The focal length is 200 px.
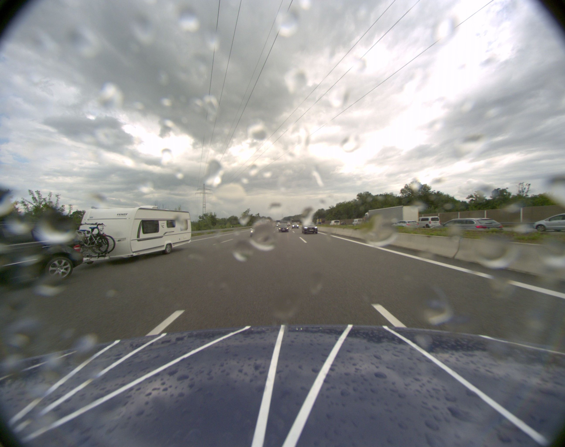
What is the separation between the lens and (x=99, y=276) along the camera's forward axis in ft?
22.4

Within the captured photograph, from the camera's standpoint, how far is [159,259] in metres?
10.0

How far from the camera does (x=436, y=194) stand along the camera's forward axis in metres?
58.4

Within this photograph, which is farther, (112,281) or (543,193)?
(543,193)

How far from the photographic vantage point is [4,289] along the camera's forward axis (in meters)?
4.83

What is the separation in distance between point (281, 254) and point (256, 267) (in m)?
3.11

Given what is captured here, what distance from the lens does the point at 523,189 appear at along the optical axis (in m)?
33.9

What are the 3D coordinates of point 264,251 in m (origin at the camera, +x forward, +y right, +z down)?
(11.82, -1.12, 1.53)

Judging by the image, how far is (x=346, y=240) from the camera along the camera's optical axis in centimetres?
1714

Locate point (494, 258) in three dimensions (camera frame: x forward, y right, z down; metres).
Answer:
(6.23, 6.63, 1.04)

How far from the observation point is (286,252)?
11271 mm

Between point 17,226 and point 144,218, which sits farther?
point 17,226

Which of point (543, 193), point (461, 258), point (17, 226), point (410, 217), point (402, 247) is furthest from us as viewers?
point (543, 193)

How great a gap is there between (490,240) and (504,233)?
9.82ft

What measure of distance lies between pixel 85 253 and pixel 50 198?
1519 centimetres

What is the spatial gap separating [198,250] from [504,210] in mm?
43690

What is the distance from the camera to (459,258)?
24.1ft

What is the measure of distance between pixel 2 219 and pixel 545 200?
7254 centimetres

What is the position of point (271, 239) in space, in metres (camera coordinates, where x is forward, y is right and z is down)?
(19.53, -1.21, 1.41)

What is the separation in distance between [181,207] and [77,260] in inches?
1160

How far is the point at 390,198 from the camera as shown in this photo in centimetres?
7188

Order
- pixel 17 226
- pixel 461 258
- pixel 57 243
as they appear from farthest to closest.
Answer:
pixel 17 226
pixel 461 258
pixel 57 243
